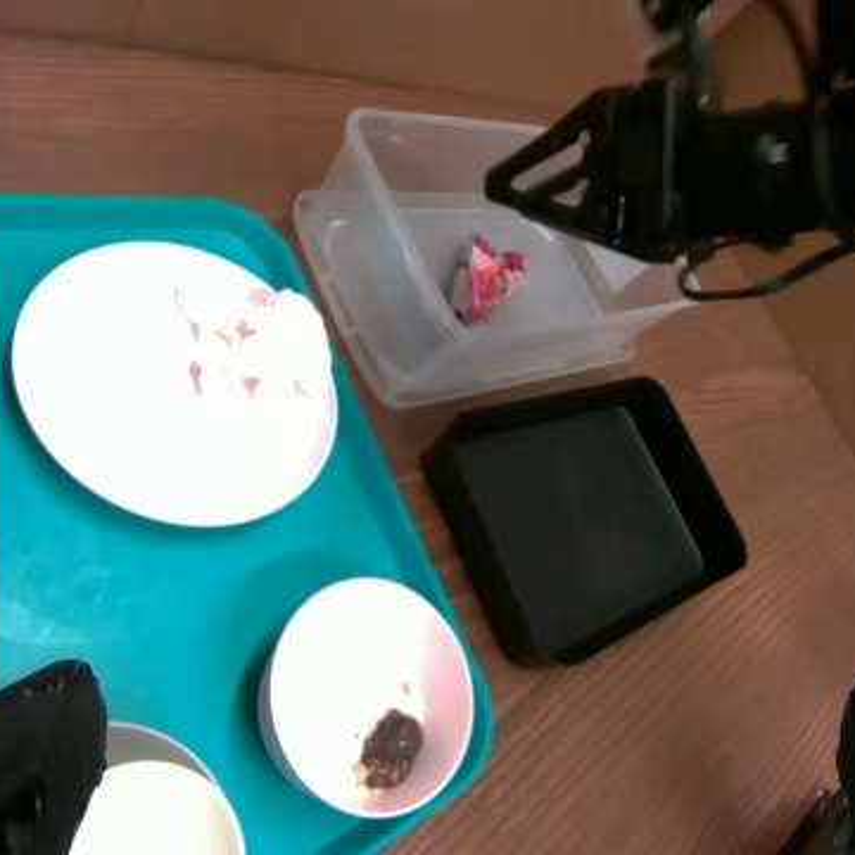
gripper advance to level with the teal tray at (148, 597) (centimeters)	25.1
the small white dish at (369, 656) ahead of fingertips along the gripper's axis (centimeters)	27.2
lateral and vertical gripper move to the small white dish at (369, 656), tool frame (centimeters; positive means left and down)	[6.1, 24.2]
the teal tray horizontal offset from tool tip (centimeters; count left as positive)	17.0
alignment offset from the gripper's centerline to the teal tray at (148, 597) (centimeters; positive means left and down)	[17.0, 18.3]
